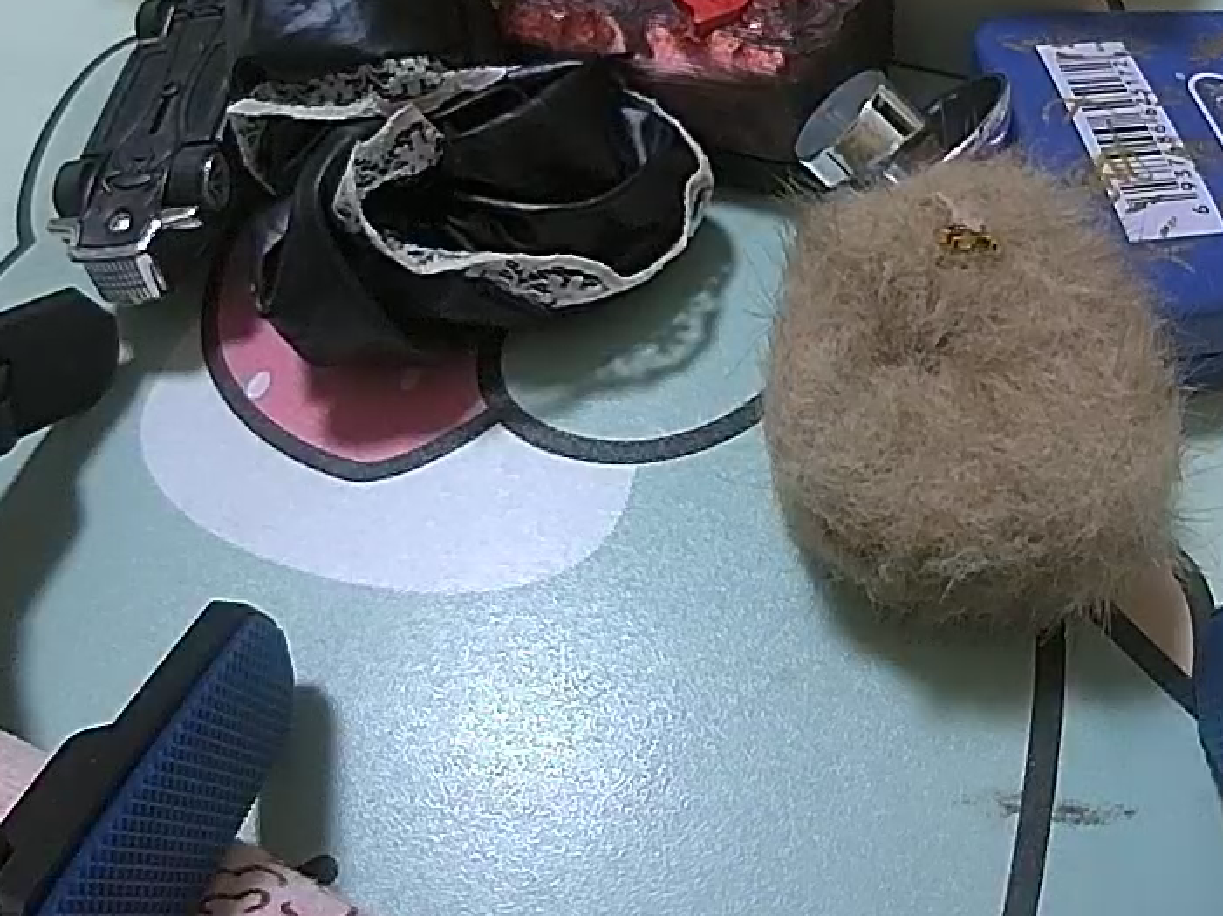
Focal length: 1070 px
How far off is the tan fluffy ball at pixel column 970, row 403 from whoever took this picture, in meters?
~0.103 meters
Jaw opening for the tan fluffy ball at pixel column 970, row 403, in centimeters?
~4.2 centimeters
